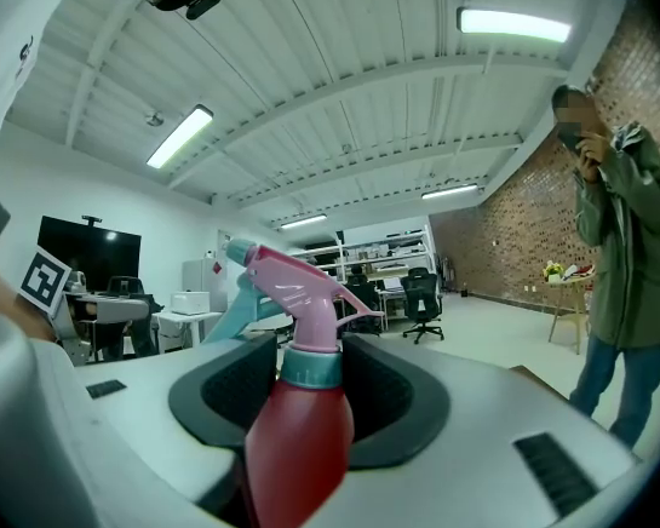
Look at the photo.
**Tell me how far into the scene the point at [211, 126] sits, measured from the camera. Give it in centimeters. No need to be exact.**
149cm

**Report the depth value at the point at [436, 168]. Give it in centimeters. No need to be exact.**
289cm

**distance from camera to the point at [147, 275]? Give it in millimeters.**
1846mm

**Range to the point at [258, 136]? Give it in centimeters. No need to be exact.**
183cm

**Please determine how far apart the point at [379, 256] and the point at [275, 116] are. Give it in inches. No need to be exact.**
125in

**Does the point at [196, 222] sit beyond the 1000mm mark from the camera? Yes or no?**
Yes

